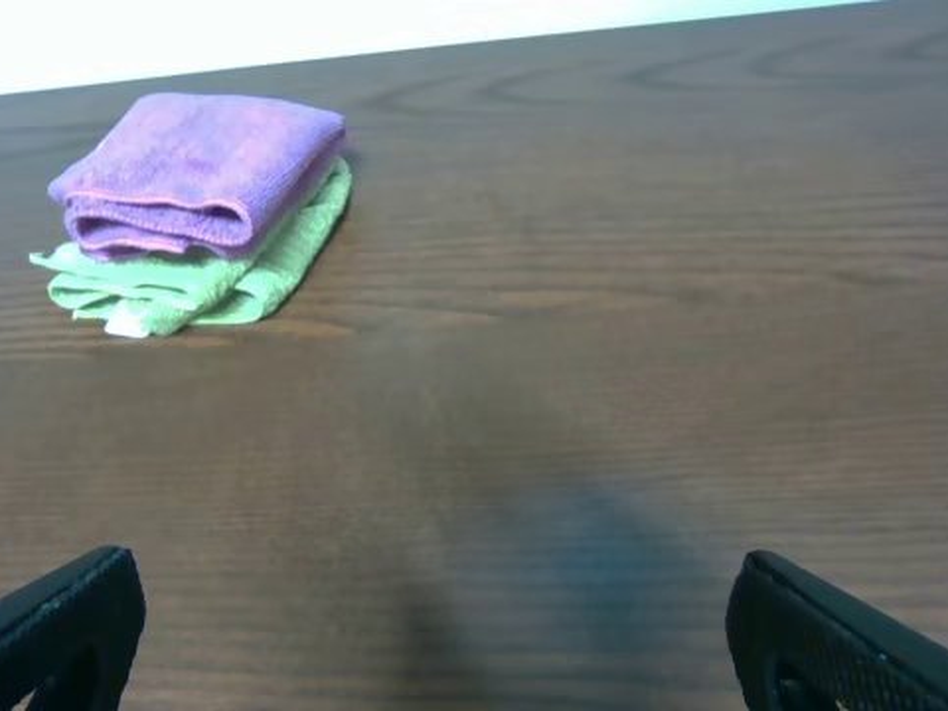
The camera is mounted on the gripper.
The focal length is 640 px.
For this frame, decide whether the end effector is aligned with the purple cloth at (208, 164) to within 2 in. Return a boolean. False
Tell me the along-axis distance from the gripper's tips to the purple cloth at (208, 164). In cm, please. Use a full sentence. Only counting the approach direction, the purple cloth at (208, 164) is forward of the fingertip plane by 24.9 cm.
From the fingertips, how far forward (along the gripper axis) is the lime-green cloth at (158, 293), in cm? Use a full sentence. Along the gripper's pointing direction, the lime-green cloth at (158, 293) lies ahead of the fingertips by 22.1 cm.
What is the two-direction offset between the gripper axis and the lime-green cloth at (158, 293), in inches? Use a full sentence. The alignment correction needed for the lime-green cloth at (158, 293) in gripper coordinates is 5.1 in to the left and 1.5 in down.
